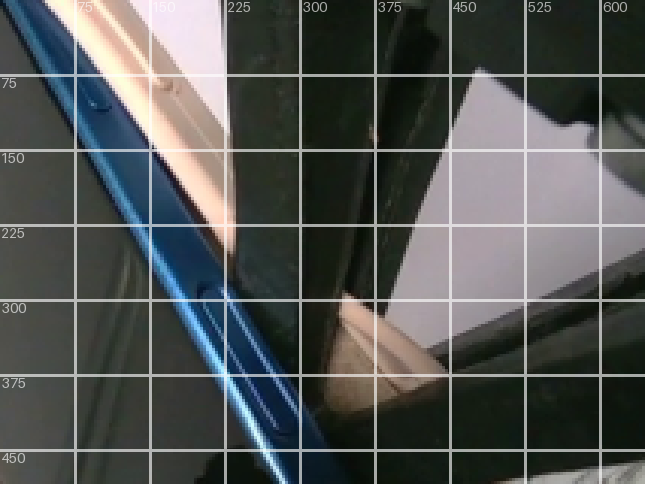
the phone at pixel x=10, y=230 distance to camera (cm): 11.1
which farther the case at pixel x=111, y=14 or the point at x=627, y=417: case at pixel x=111, y=14
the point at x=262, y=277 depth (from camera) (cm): 8.4
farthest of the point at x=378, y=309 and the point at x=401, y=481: point at x=378, y=309
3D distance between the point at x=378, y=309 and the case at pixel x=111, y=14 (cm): 4.9
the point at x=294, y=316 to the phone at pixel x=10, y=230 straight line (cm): 5.0
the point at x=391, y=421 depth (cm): 8.0
